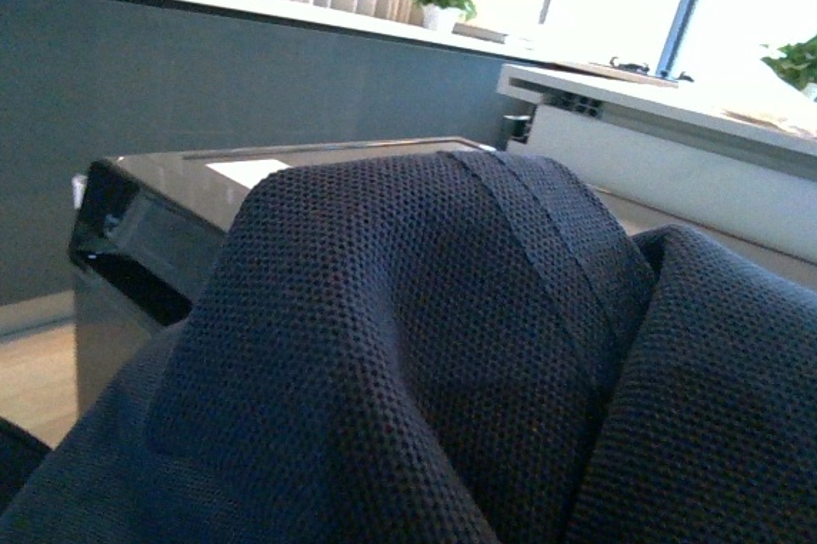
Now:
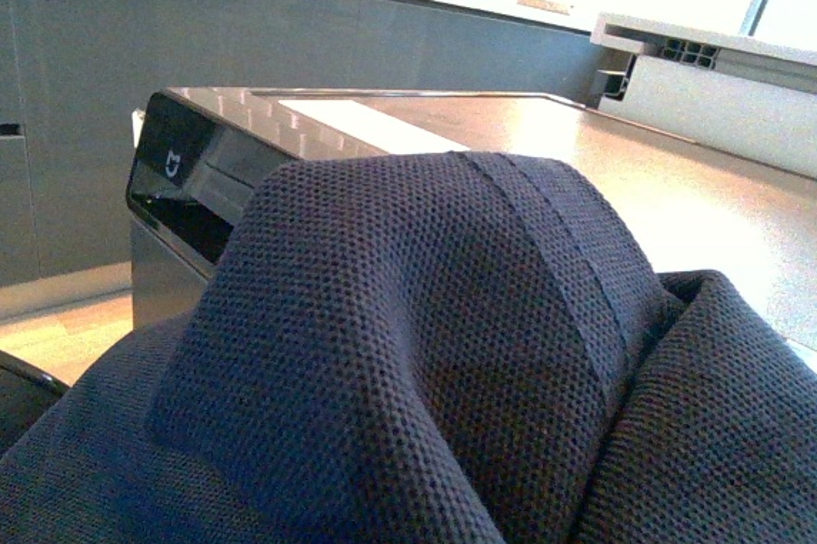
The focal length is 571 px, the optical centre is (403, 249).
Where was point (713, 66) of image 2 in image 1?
[599, 116]
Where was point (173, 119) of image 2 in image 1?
[112, 187]
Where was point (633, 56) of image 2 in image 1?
[533, 106]
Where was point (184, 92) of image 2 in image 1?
[122, 162]
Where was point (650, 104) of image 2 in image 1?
[549, 148]
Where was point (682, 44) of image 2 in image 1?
[573, 97]
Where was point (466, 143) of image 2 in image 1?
hidden
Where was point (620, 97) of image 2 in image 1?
[524, 141]
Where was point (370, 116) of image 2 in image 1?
hidden
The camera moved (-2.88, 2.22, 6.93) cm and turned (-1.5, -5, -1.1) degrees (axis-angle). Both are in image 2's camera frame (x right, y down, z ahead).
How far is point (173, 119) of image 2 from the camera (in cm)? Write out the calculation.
In image 1: (112, 187)
Lens distortion: small
Corrected for the turn = (112, 187) rotated by (1.5, 5, 1.1) degrees = (173, 170)
Shift in y = 170 - 119 = 51 px
Pixels from centre = 170 - 249 = -79 px
Depth = (focal length × move down - pixels from centre × move ahead) / shift = (571 × 2.22 - (-79) × 6.93) / 51 = (1267.62 - (-547.47)) / 51 = 1815.09 / 51 = 35.6 cm
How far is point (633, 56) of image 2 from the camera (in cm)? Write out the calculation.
In image 1: (533, 106)
Lens distortion: small
Corrected for the turn = (533, 106) rotated by (1.5, 5, 1.1) degrees = (591, 89)
Shift in x = 591 - 633 = -42 px
Pixels from centre = 591 - 403 = 188 px
Depth = (focal length × move right - pixels from centre × move ahead) / shift = (571 × (-2.88) - 188 × 6.93) / (-42) = (-1644.48 - 1302.84) / (-42) = -2947.32 / (-42) = 70.2 cm
